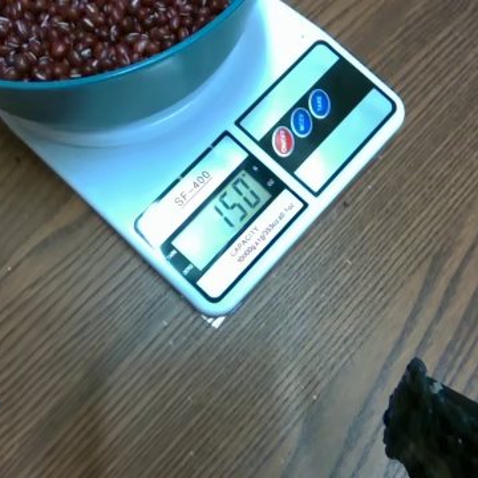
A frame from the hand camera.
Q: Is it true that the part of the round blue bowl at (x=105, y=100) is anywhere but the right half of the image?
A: yes
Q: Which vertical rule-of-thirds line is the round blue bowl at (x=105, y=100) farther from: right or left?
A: right
